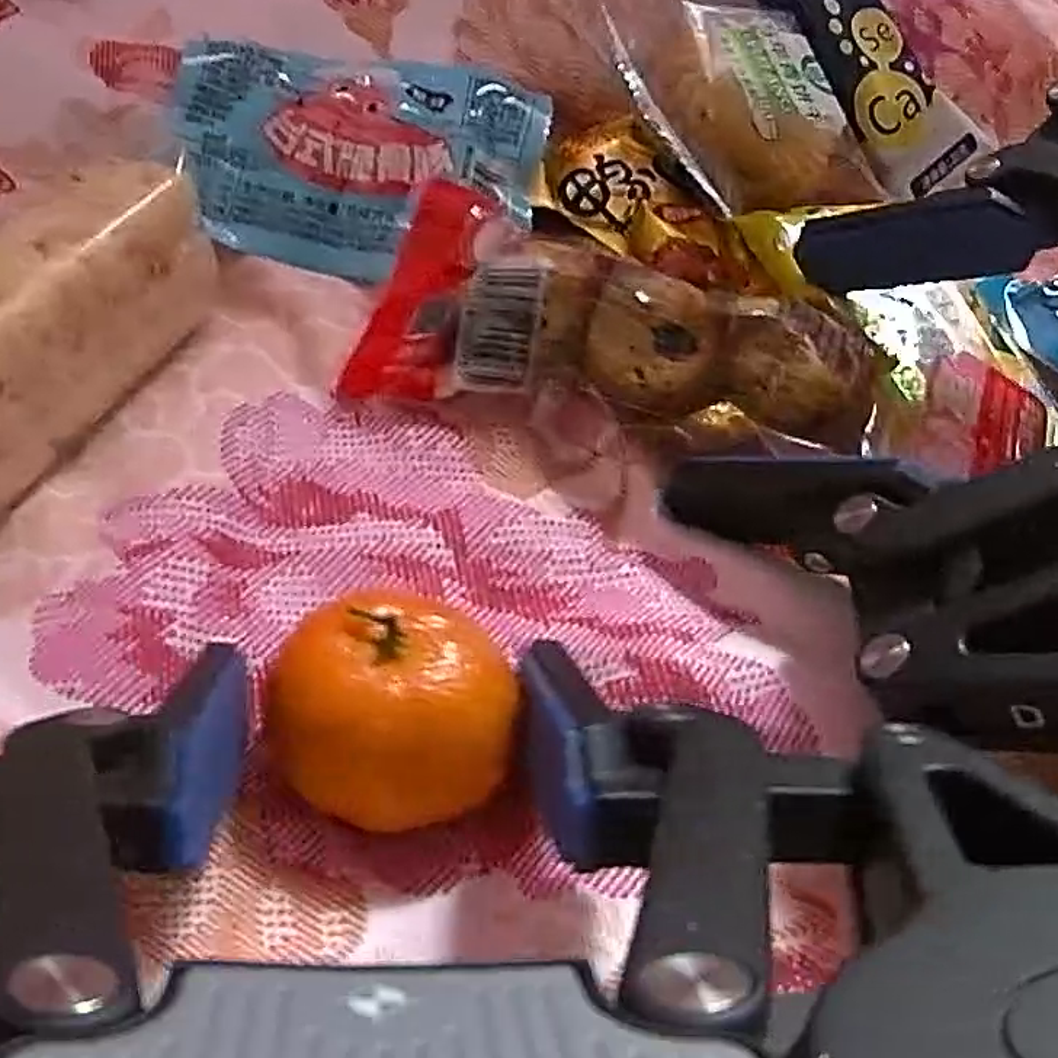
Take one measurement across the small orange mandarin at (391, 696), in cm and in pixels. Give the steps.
Physical size ≈ 3.4 cm
Edge pixels: (375, 834), (404, 593)
Size in the image = √((404 − 375)² + (834 − 593)²) = 243 px
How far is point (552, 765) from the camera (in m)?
0.112
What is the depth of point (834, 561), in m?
0.159
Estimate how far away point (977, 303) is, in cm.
22.2
